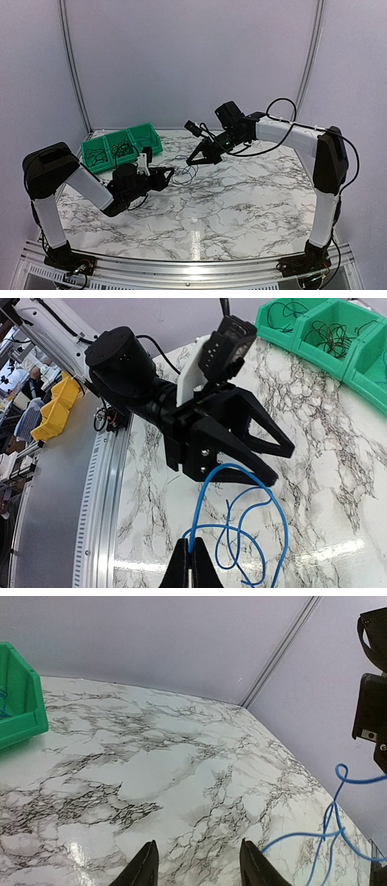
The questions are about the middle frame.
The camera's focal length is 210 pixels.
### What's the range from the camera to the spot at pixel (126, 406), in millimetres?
254 millimetres

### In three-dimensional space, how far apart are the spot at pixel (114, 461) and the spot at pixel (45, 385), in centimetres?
111.7 centimetres

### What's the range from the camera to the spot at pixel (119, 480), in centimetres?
41.0 centimetres

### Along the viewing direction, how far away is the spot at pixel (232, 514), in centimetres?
27.9 centimetres

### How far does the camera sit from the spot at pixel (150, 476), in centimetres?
38.0 centimetres

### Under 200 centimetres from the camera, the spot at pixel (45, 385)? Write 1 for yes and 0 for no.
1

